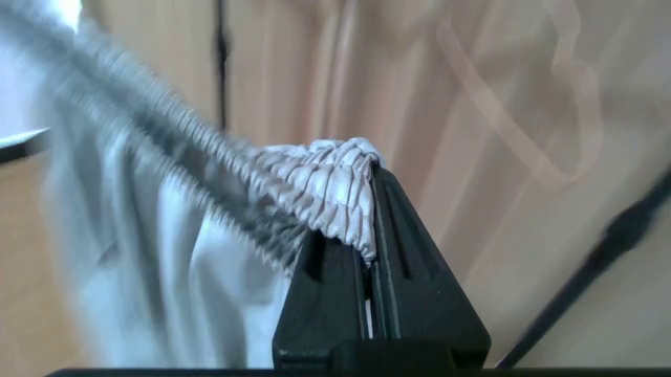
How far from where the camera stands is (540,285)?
2.495 ft

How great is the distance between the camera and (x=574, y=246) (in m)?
0.680

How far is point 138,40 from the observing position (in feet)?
3.387

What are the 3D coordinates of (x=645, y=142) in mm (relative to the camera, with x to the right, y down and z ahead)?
(494, -76, 543)

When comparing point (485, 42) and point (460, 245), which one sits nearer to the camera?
point (485, 42)

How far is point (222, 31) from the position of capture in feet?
2.712

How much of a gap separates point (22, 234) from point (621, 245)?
168.6 centimetres

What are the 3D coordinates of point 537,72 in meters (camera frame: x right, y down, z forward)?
(0.338, -0.197, 0.570)

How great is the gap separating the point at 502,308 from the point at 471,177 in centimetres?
36.4

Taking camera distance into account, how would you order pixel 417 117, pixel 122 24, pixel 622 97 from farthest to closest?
pixel 122 24
pixel 417 117
pixel 622 97

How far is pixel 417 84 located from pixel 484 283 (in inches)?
19.87

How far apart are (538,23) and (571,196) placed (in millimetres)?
317

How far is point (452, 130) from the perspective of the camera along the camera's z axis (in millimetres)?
693

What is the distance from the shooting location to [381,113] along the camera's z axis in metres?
0.756

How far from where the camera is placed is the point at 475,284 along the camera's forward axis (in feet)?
2.795

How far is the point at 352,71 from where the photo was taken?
2.405 ft

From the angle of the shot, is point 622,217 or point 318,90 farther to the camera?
point 318,90

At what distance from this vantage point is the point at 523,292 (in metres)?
0.790

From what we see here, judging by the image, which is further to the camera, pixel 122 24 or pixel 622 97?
pixel 122 24

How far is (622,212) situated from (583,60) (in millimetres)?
284

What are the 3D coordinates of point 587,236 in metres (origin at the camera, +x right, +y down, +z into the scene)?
(0.487, 0.090, 0.657)

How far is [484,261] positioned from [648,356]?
14.91 inches

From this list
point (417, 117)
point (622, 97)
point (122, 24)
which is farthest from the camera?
point (122, 24)
